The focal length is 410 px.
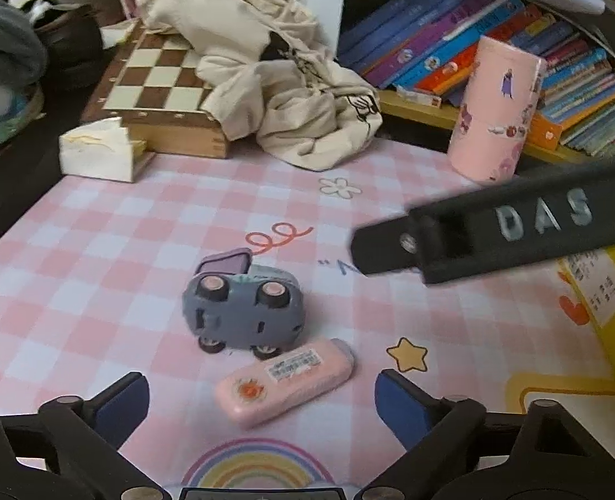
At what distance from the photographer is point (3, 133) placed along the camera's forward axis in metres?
0.31

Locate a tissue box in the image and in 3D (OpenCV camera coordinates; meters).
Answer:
(97, 153), at (-0.183, -0.089, 0.326)

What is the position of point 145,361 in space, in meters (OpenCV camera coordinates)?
(-0.085, 0.059, 0.201)

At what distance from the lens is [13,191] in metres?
0.28

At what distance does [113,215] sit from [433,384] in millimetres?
259

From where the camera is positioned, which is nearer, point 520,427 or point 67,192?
point 520,427

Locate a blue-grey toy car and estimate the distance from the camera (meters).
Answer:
[244, 308], 0.198 meters

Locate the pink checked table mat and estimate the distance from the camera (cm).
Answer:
[86, 283], 23.7 cm

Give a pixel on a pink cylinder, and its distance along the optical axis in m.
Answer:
[497, 112], 0.402 m

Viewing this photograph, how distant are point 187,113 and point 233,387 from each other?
0.892ft

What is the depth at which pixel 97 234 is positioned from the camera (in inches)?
10.92

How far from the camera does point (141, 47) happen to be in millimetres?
397

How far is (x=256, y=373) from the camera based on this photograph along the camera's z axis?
0.604 feet

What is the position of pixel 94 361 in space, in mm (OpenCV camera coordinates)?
(-113, 59, 193)

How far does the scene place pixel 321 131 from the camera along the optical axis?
42.2 centimetres

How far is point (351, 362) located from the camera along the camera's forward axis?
0.21 metres

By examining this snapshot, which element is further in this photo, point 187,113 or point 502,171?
point 502,171

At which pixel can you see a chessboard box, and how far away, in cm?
[153, 100], 36.2 cm

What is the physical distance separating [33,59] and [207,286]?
32.2 centimetres

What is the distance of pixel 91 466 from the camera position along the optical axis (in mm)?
61

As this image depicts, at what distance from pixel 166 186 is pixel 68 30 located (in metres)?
0.22

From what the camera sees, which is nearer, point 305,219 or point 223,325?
point 223,325

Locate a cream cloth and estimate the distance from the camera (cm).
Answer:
[280, 79], 37.6 cm
